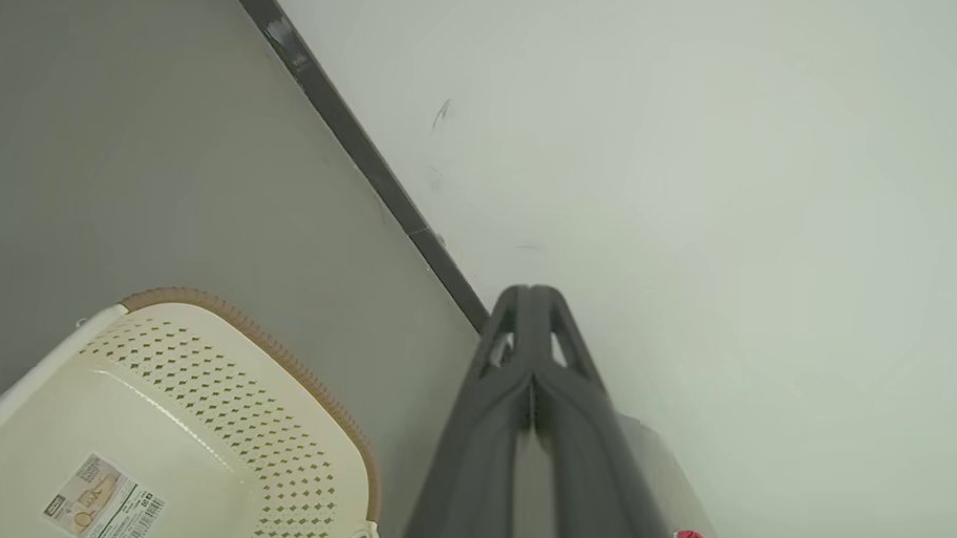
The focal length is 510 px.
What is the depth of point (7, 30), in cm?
43.6
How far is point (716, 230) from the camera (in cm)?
82.4
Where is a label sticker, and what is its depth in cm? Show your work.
Position in the image: (103, 510)
Endpoints: (65, 483), (145, 536)
Size in the image = sqrt((145 - 65)**2 + (536 - 483)**2) = 96 px
True size ~ 8.0 cm
Depth = focal length * true size / size in the image = 510 * 8.0 / 96 = 42.5 cm
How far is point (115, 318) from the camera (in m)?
0.326
